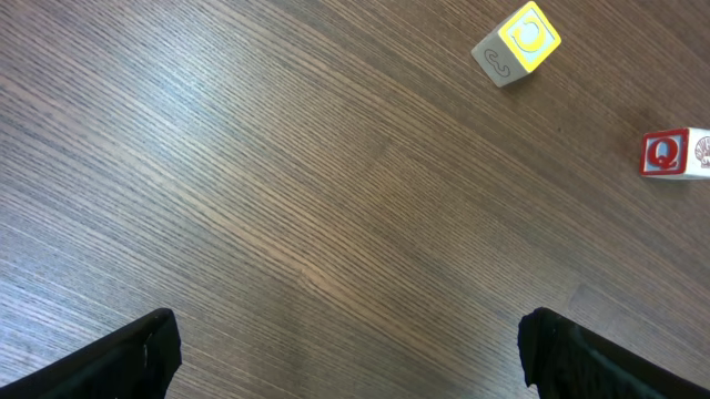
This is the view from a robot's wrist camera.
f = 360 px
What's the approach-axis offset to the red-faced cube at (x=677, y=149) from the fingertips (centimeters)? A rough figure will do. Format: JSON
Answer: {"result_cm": 15}
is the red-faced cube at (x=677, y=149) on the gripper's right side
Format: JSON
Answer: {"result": true}
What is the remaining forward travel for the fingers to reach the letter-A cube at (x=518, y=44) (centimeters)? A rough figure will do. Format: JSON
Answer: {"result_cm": 15}
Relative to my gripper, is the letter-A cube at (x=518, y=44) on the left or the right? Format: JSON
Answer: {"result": "right"}
